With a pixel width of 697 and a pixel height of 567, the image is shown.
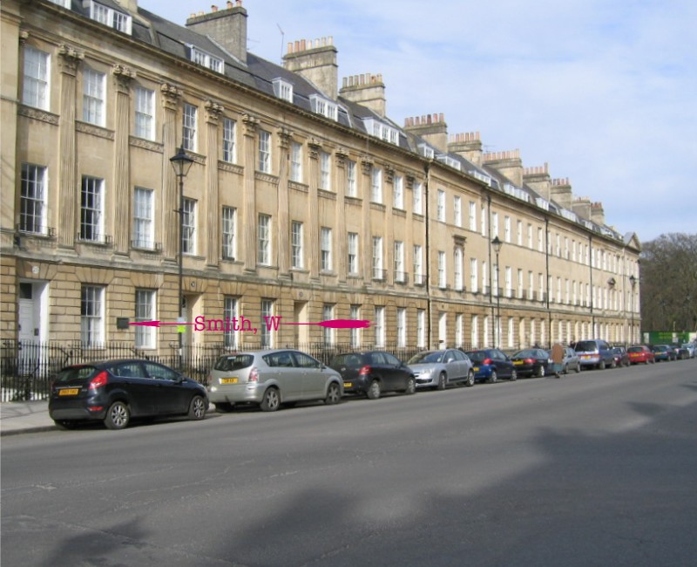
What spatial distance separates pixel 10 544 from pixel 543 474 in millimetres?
6402

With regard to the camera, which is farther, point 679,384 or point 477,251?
point 477,251

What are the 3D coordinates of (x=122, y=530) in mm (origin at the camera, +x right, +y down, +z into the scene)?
(-2090, 2284, 7496)

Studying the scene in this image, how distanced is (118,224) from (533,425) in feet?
60.2

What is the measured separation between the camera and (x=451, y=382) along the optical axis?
3272cm

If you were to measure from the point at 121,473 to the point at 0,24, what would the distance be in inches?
777

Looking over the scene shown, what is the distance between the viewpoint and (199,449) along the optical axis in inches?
515

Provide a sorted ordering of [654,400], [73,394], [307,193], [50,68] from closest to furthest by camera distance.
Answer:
[73,394] < [654,400] < [50,68] < [307,193]

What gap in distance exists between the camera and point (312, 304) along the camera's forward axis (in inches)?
1526

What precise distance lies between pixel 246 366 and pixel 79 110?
1260 centimetres

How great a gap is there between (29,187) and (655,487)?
22690 millimetres

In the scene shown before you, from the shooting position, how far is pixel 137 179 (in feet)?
99.0

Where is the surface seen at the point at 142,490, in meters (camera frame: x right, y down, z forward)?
(-2.39, 2.40, 9.40)

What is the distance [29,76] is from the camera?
87.1 ft

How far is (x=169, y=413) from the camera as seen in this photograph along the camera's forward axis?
737 inches

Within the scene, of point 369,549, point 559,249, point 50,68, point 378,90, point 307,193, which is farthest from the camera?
point 559,249

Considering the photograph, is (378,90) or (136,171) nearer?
(136,171)

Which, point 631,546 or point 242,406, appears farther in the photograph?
point 242,406

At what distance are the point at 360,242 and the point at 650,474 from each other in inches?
1307

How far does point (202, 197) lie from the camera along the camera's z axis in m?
33.0

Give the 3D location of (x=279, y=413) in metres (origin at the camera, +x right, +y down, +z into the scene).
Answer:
(-1.79, 3.35, 20.97)

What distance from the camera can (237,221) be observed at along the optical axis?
3497 centimetres

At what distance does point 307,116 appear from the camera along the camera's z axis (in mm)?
38969
